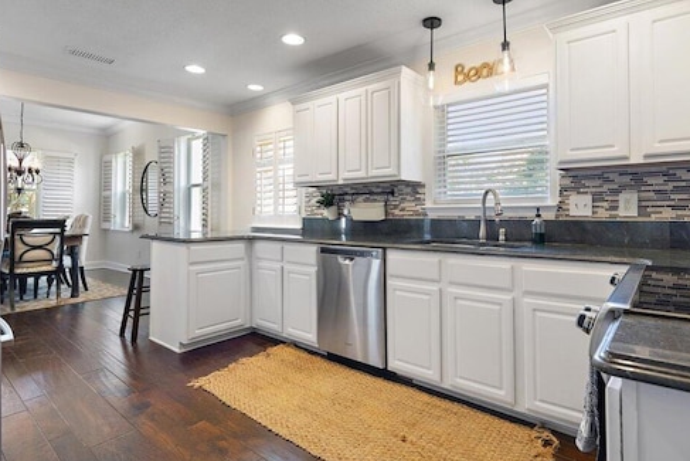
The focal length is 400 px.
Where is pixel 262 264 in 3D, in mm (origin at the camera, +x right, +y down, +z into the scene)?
(-688, 291, 3483)

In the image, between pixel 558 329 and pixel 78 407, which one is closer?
pixel 558 329

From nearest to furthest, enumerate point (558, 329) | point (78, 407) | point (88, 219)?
point (558, 329), point (78, 407), point (88, 219)

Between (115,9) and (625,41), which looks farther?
(115,9)

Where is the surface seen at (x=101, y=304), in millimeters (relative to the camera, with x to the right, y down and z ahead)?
(-2849, 868, 4959)

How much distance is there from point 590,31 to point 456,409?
2.16m

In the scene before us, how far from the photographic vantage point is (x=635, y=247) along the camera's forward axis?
6.84 ft

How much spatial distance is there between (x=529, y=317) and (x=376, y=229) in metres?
1.71

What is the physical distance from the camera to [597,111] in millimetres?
1995

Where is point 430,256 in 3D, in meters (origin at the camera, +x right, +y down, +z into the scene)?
(0.51, 0.15, 2.29)

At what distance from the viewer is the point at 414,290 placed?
2.38 meters

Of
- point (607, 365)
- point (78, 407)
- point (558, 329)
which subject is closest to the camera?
point (607, 365)

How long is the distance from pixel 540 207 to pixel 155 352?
10.0 ft

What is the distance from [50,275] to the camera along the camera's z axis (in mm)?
5217

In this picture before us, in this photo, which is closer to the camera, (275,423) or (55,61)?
(275,423)

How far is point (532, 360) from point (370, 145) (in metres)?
1.91

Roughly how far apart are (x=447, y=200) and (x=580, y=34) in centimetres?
139

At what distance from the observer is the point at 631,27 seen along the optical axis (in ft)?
6.16

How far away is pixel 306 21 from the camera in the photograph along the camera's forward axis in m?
2.77

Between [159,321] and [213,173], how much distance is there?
2.19 m

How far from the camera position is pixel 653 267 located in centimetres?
134

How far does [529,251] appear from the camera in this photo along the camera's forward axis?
194cm

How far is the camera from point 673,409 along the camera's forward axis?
1.66 ft
